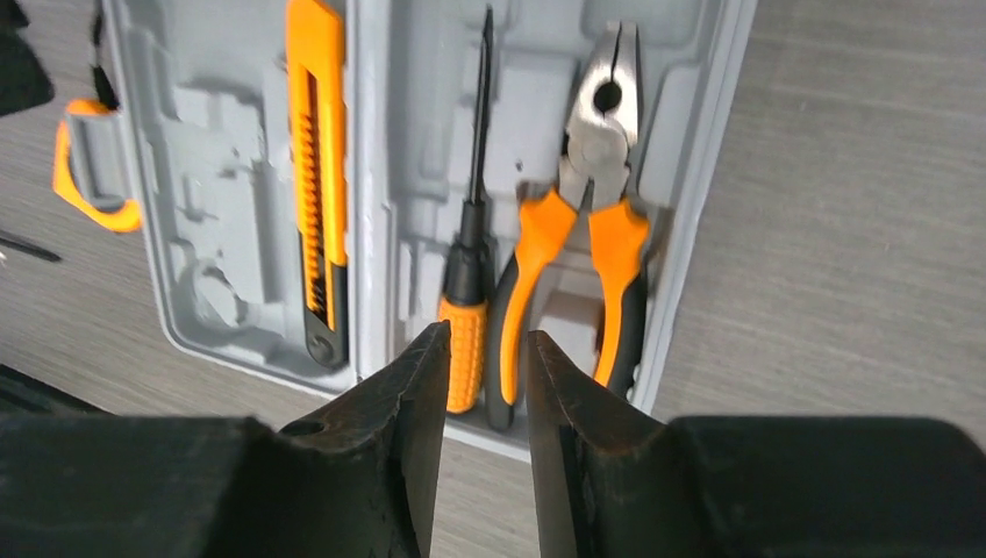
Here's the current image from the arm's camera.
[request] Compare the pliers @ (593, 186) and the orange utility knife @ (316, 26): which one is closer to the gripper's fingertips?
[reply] pliers
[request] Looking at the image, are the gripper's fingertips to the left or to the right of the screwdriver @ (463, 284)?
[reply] right
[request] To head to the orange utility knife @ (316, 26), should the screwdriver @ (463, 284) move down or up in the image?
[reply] up
